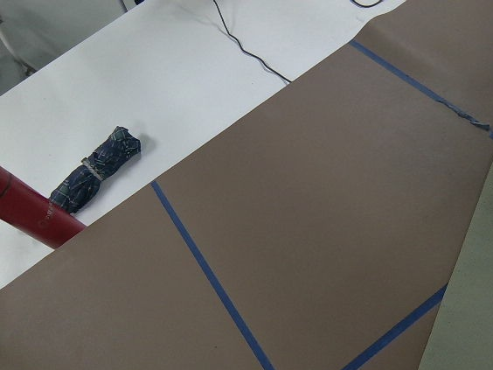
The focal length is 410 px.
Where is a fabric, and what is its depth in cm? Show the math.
Position in the image: (79, 188)
Opposite edges: (83, 159), (104, 179)
Size in pixels = √((104 − 83)² + (179 − 159)²) = 29 px
True size ≈ 5.3 cm
Depth = focal length × true size ÷ size in pixels = 410 × 5.3 ÷ 29 = 74.9 cm
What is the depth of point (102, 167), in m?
0.777
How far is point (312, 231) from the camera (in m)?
0.525
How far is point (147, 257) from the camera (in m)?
0.569
